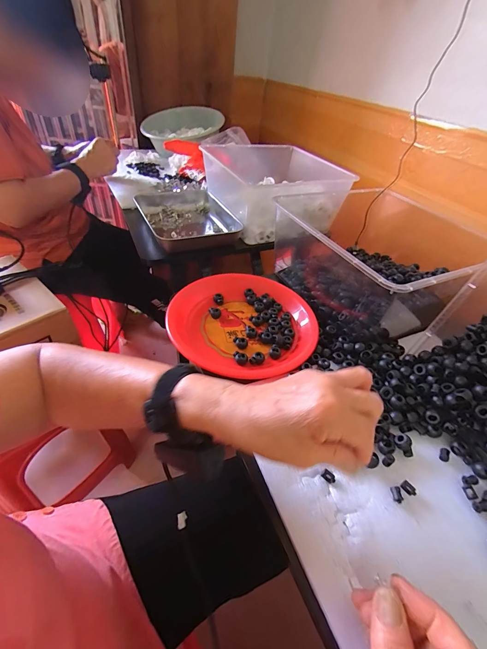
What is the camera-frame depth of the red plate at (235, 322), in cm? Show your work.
Edges: (165, 327), (319, 327)
True span across the view ≈ 24.5 cm
Span in the image = 319 - 165 = 154 px
Focal length ≈ 290 px
Distance from the camera = focal length × true span / span in the image = 290 × 24.5 / 154 = 46.1 cm
